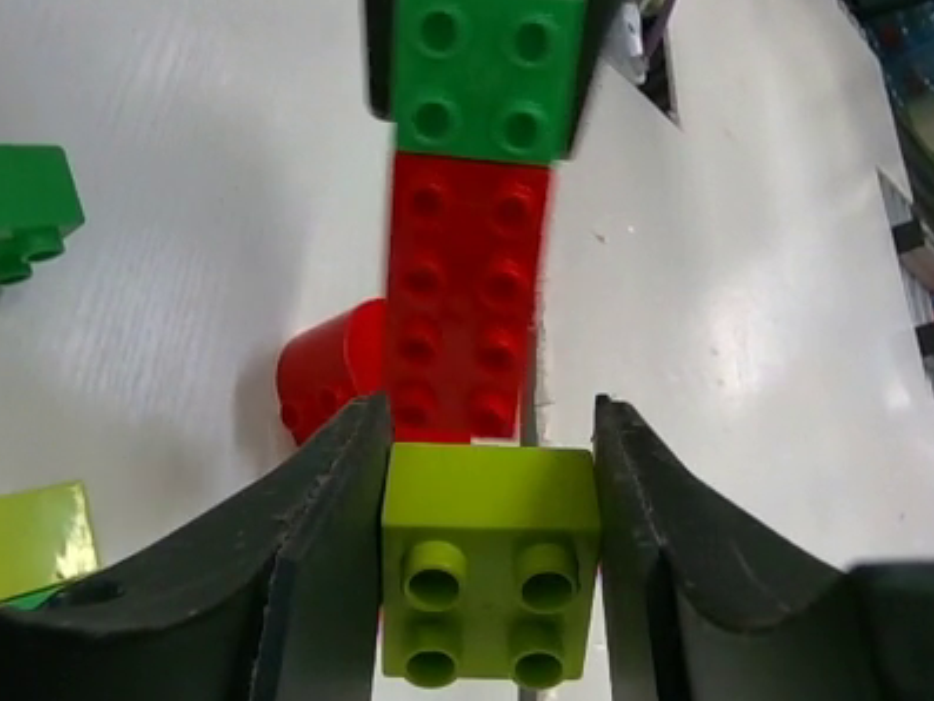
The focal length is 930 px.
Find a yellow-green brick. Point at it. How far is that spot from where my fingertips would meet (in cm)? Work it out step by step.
Where the fingertips would meet: at (494, 426), depth ≈ 14.9 cm
Yellow-green brick: at (488, 523), depth ≈ 12.4 cm
Forward = object depth - fingertip depth = 12.4 - 14.9 = -2.5 cm
Right of the fingertips ≈ 0.0 cm
Down from the fingertips ≈ 1.0 cm
Straight-line distance = √(forward² + right² + down²) = √((-2.5)² + 0.0² + 1.0²) = 2.7 cm
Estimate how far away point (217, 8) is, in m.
0.302
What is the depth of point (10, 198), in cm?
19.5
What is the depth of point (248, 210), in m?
0.284
